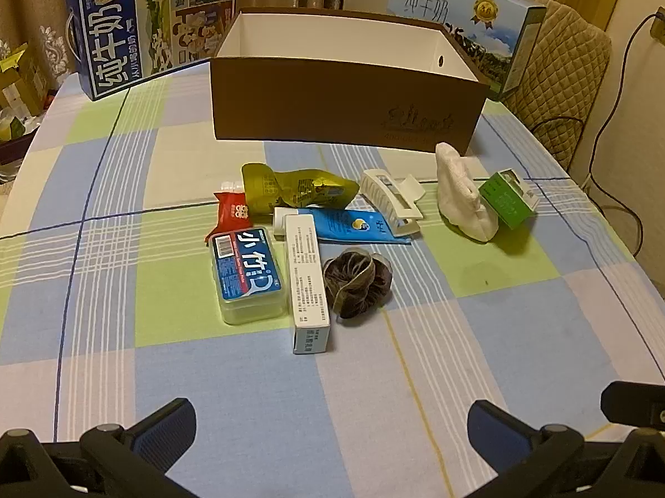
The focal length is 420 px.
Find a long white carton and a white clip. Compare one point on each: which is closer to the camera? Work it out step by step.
Long white carton: at (309, 309), depth ≈ 32.8 cm
White clip: at (393, 196), depth ≈ 42.9 cm
Comparison: 32.8 < 42.9
Closer: long white carton
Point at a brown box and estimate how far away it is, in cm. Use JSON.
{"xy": [321, 76], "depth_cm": 43.9}
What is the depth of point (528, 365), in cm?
36.4
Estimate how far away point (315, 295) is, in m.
0.336
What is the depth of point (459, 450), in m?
0.312
